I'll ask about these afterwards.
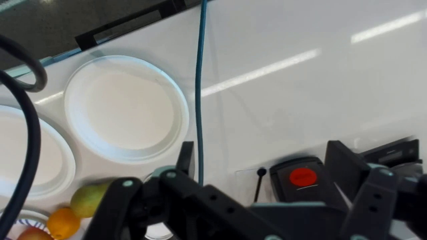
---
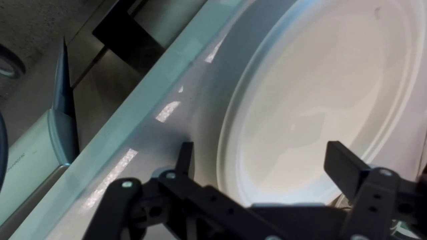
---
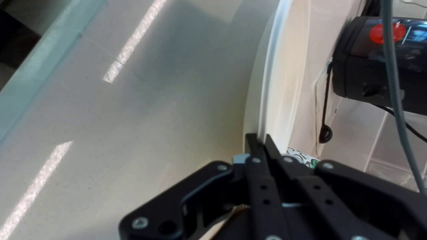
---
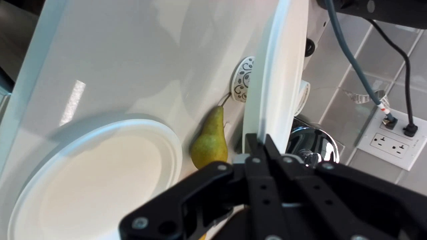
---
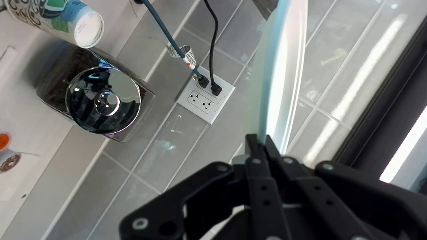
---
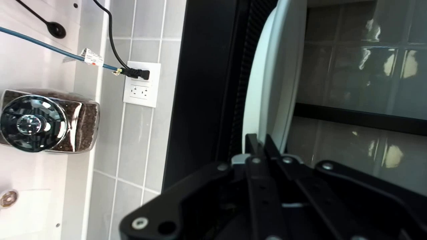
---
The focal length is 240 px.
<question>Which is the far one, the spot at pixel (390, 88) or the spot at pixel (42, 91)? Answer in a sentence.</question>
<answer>Between the spot at pixel (42, 91) and the spot at pixel (390, 88), the one that lies farther from the camera is the spot at pixel (42, 91).</answer>
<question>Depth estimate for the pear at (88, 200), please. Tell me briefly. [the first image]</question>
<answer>The pear at (88, 200) is at a depth of 500 millimeters.</answer>
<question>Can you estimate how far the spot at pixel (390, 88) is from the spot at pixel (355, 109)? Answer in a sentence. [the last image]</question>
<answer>Measured in 3D, the distance from the spot at pixel (355, 109) to the spot at pixel (390, 88) is 64 millimeters.</answer>
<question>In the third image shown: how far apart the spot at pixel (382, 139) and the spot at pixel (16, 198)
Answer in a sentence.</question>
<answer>Measured in 3D, the distance from the spot at pixel (382, 139) to the spot at pixel (16, 198) is 678 millimeters.</answer>
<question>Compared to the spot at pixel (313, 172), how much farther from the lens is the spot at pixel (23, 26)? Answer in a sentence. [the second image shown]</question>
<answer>The depth gap between the spot at pixel (313, 172) and the farther spot at pixel (23, 26) is 487 millimeters.</answer>
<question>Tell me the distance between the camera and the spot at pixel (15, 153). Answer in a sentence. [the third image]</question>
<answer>The estimated depth of the spot at pixel (15, 153) from the camera is 112 millimeters.</answer>
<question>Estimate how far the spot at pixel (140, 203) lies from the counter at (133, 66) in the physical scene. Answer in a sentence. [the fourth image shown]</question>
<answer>The spot at pixel (140, 203) lies at a distance from the counter at (133, 66) of about 225 millimeters.</answer>
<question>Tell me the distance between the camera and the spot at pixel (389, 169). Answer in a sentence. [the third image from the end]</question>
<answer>The spot at pixel (389, 169) appears at a camera distance of 566 millimeters.</answer>
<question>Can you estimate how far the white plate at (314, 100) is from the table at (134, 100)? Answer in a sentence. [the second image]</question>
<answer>distance from the table at (134, 100) to the white plate at (314, 100) is roughly 143 millimeters</answer>
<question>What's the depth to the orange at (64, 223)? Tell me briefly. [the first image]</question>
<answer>The orange at (64, 223) sits 535 millimeters from the camera.</answer>
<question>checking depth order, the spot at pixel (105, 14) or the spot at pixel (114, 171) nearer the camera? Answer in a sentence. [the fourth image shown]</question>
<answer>Comparing how far the spot at pixel (105, 14) and the spot at pixel (114, 171) are from the camera, the nearer is the spot at pixel (105, 14).</answer>
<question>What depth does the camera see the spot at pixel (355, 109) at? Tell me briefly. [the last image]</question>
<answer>The spot at pixel (355, 109) sits 444 millimeters from the camera.</answer>
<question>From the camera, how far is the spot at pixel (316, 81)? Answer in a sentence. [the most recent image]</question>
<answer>The distance from the camera to the spot at pixel (316, 81) is 468 millimeters.</answer>
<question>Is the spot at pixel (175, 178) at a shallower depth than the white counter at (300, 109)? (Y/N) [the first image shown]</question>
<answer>Y</answer>
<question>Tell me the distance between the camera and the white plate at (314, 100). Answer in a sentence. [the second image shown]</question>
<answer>In camera coordinates, the white plate at (314, 100) has a depth of 205 millimeters.</answer>
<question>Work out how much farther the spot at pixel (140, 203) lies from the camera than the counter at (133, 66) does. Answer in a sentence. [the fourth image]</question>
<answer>The depth of the spot at pixel (140, 203) exceeds that of the counter at (133, 66) by 114 millimeters.</answer>
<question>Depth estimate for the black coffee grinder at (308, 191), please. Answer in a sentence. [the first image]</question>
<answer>Relative to the camera, the black coffee grinder at (308, 191) sits at a depth of 460 millimeters.</answer>
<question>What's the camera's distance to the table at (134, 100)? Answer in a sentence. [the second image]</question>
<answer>The table at (134, 100) has a depth from the camera of 154 millimeters.</answer>
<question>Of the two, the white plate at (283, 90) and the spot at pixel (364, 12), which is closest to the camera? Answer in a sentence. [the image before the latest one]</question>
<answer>Comparing the white plate at (283, 90) with the spot at pixel (364, 12), the nearer to the camera is the white plate at (283, 90).</answer>
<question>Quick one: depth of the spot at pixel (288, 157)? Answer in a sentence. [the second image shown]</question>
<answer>The camera is separated from the spot at pixel (288, 157) by 223 millimeters.</answer>
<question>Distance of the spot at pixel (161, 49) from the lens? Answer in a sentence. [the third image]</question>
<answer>Along the camera's viewing axis, the spot at pixel (161, 49) is 155 millimeters out.</answer>
